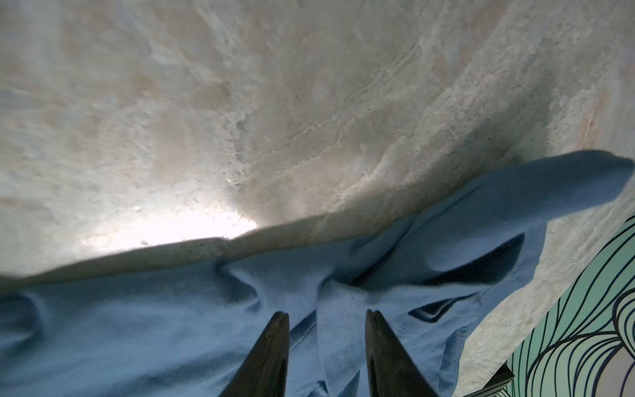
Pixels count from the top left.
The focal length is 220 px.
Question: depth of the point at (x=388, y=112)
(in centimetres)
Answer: roughly 10.6 centimetres

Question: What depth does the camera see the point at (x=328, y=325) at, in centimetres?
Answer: roughly 12.1 centimetres

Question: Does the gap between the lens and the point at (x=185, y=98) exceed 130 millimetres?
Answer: no

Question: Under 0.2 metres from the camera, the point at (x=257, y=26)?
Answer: yes

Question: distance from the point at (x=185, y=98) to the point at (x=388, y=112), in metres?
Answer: roughly 0.085 metres

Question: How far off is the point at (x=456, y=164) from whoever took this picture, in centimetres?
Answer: roughly 13.3 centimetres

